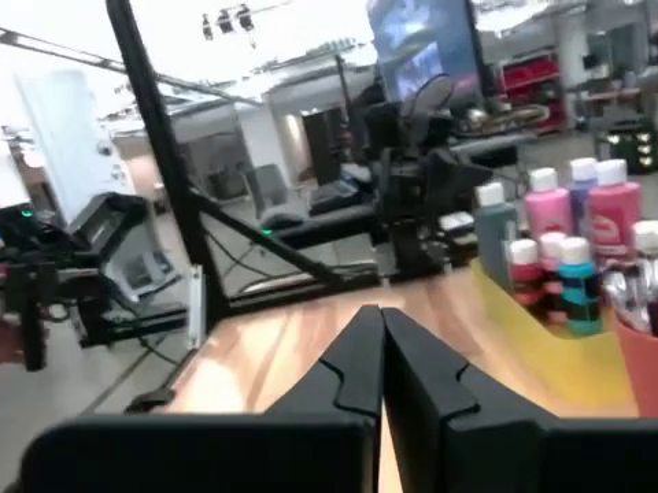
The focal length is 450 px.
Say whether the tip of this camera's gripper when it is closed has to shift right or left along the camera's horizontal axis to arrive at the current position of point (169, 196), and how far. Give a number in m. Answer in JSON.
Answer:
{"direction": "left", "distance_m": 0.280}

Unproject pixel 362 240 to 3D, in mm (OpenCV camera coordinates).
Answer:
(87, -16, 1159)

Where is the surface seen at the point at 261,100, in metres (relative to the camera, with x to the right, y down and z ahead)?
(-0.722, -1.557, 4.788)

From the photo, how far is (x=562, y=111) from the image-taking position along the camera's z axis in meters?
4.83

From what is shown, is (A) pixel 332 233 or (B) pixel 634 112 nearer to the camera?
(A) pixel 332 233

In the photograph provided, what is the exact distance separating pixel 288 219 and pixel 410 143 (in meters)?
0.58

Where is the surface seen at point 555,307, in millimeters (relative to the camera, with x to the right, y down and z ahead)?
(255, 69, 494)

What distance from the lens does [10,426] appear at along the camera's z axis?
8.122 feet

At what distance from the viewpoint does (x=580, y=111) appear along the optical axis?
15.628ft

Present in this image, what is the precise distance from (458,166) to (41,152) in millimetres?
4128

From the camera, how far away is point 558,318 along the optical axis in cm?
49.4

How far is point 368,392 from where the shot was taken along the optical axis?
6.4 centimetres

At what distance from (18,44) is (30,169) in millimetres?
1111

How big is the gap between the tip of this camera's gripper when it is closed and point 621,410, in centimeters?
34.6

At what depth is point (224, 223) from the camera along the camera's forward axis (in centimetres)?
79.3

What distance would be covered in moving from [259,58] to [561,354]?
486.9 centimetres

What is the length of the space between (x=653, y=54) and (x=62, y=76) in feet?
18.39

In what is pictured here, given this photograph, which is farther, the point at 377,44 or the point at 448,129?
the point at 377,44

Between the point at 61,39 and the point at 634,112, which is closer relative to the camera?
the point at 61,39

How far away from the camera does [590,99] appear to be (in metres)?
4.69

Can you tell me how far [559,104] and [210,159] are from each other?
3.87 meters

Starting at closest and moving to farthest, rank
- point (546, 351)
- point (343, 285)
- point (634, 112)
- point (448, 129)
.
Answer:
point (546, 351) < point (448, 129) < point (343, 285) < point (634, 112)

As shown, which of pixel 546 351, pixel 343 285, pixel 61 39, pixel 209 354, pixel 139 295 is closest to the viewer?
pixel 546 351

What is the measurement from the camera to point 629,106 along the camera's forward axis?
14.849 feet

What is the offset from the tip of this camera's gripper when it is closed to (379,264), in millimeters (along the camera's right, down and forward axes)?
(75, 14, 676)

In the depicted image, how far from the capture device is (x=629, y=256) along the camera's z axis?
466 millimetres

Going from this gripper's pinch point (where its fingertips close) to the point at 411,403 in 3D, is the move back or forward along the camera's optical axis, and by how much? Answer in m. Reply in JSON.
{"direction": "back", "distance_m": 0.033}
